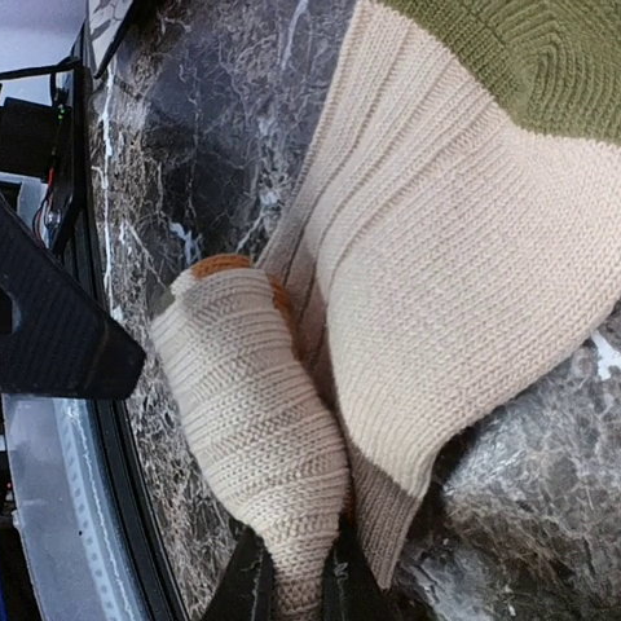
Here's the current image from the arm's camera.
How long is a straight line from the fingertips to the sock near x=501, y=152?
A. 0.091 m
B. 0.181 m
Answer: A. 0.091 m
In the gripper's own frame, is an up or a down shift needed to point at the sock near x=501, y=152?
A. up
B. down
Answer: A. up
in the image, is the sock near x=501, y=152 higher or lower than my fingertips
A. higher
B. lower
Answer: A. higher
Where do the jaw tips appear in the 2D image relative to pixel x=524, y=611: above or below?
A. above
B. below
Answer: A. above
